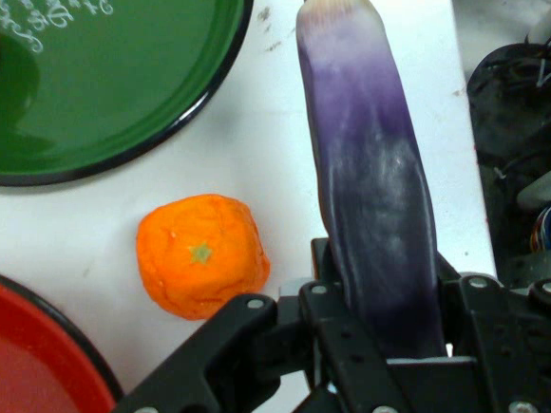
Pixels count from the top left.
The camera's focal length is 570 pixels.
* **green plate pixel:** <119, 89>
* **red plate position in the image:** <32, 365>
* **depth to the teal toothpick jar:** No teal toothpick jar visible
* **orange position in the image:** <201, 255>
